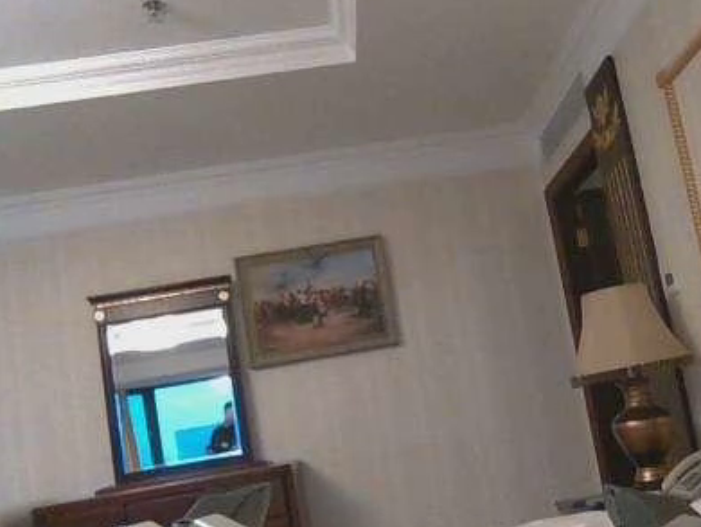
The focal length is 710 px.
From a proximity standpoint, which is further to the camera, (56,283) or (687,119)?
(56,283)

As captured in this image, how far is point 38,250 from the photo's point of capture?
383.9 centimetres

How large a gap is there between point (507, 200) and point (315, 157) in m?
1.074

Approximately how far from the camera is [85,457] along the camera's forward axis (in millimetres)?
3568

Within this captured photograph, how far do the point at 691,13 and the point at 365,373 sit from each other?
7.309 feet

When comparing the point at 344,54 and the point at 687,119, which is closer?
the point at 687,119

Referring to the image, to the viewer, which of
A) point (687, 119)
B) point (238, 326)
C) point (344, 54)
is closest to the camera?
point (687, 119)

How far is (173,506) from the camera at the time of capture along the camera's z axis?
307.0cm

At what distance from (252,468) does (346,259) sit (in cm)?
121.1

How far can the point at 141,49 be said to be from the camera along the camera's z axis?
9.630 feet

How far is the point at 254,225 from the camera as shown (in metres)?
3.857

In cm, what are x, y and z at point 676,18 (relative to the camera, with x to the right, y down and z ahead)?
(104.6, -78.3, 226.3)

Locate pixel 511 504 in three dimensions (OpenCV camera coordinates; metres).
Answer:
(0.828, 1.241, 3.481)

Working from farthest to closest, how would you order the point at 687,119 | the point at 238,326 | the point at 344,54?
the point at 238,326 > the point at 344,54 > the point at 687,119

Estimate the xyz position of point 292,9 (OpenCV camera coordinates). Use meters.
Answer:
(-0.216, -0.963, 2.830)

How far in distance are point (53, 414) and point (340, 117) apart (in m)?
2.076

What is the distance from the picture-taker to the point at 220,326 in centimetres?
369.6

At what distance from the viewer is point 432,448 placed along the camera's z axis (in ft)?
11.681

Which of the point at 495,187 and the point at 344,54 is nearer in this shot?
the point at 344,54

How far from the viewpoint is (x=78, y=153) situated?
3.520 meters

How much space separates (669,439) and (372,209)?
2051mm

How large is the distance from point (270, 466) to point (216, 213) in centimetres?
143.2

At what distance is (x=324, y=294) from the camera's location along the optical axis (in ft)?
12.337
